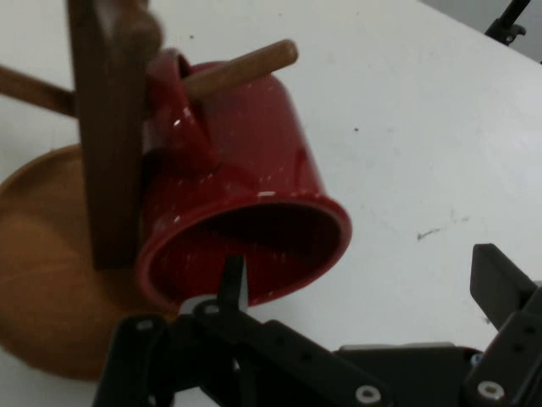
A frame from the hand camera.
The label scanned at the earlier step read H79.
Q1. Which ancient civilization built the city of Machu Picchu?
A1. Machu Picchu was built by the Inca.

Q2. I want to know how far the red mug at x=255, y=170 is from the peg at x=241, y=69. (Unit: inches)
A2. 1.6 inches

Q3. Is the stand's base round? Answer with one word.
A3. Yes

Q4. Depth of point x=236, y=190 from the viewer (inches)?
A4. 7.6 inches

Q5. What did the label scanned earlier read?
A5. The label read H79.

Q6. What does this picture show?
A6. A red mug hangs by its handle from a wooden stand on a white surface, with black gripper fingers in front of it.

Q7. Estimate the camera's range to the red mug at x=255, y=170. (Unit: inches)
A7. 7.9 inches

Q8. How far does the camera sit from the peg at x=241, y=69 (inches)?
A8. 7.2 inches

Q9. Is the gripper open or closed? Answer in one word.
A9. Open

